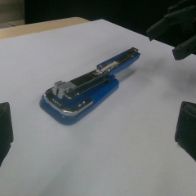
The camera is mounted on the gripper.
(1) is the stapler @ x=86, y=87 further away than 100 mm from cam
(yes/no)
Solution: Yes
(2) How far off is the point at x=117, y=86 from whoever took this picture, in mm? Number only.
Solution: 296
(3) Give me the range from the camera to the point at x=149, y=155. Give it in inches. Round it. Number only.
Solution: 8
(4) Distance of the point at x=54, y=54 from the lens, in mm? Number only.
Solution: 343
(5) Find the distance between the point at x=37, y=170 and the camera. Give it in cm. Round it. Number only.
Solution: 16
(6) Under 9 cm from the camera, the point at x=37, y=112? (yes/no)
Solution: No
